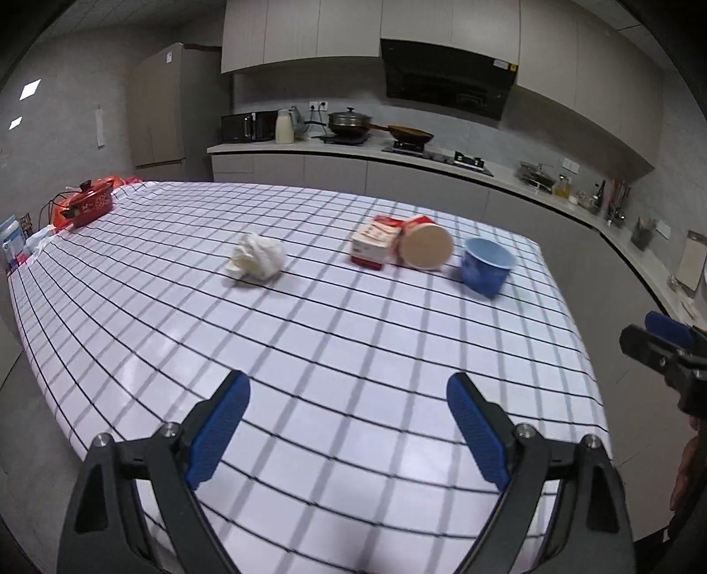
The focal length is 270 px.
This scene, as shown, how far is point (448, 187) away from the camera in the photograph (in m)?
1.43

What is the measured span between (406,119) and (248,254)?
1991 mm

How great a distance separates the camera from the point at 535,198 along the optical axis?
49.76 inches

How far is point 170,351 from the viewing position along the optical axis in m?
0.23

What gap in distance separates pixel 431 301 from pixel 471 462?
19.5 centimetres

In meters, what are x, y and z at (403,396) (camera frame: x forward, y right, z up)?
(0.216, 0.049, -0.081)

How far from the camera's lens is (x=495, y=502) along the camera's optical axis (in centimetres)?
13.7

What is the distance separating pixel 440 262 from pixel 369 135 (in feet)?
6.52

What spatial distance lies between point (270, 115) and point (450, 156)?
4.447 ft

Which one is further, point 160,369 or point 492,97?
point 492,97

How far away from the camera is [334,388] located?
219mm

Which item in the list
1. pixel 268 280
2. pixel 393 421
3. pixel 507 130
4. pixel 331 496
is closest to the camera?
pixel 331 496

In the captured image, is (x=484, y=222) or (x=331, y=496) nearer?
(x=331, y=496)

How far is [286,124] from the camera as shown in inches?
59.55

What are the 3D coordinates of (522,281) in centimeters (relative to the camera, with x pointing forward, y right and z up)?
(37.1, 28.9, 3.3)

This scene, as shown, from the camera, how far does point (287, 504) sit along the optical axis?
0.464 feet

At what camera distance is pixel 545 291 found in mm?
356

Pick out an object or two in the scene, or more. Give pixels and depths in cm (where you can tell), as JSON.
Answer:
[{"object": "stove", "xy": [438, 152]}, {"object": "crumpled white tissue", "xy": [256, 262], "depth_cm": 30.1}, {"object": "red-and-white carton", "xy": [376, 246], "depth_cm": 34.5}, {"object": "blue cup", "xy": [487, 265], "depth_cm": 30.5}, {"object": "red pot", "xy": [89, 204]}, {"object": "checked tablecloth", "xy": [354, 345], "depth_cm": 25.8}]
